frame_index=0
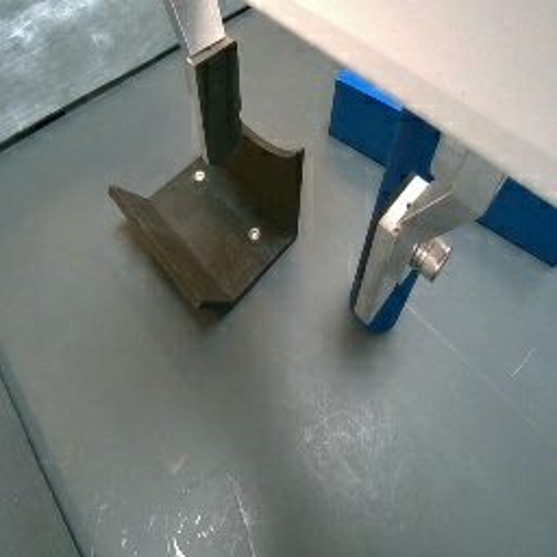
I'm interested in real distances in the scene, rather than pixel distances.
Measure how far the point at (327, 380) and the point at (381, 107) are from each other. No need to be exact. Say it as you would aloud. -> Twenty centimetres
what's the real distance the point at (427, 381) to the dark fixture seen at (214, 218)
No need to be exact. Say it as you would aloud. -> Twenty centimetres
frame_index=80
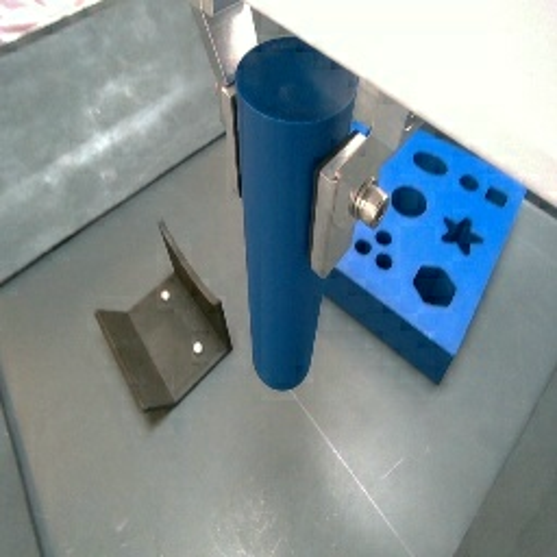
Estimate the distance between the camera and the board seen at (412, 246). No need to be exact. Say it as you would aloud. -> Thirty-eight centimetres
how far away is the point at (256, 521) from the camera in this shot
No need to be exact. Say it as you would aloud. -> Thirty-one centimetres
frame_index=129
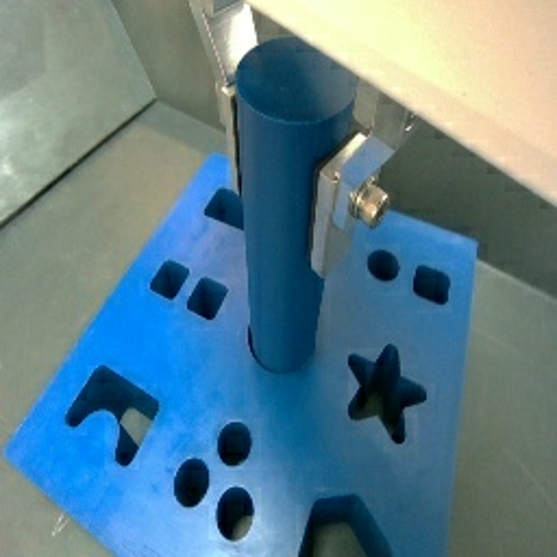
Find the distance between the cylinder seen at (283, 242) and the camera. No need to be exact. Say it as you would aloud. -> Thirteen centimetres
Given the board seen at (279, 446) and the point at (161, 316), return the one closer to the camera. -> The board seen at (279, 446)
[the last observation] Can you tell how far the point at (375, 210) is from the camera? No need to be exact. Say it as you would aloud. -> Eleven centimetres
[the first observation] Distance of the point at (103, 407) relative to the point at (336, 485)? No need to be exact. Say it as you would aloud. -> Sixteen centimetres
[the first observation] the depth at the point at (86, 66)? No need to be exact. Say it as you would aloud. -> Thirty-eight centimetres
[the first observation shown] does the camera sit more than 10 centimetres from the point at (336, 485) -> Yes
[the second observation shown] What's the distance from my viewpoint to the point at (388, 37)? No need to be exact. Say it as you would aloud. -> Seven centimetres
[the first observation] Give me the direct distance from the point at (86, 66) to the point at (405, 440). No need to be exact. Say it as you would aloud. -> Forty-three centimetres
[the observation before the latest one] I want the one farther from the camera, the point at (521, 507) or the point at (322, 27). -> The point at (521, 507)
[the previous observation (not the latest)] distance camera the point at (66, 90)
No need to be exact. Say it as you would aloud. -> Forty-nine centimetres
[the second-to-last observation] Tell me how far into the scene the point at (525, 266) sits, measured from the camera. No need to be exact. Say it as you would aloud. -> Forty-two centimetres
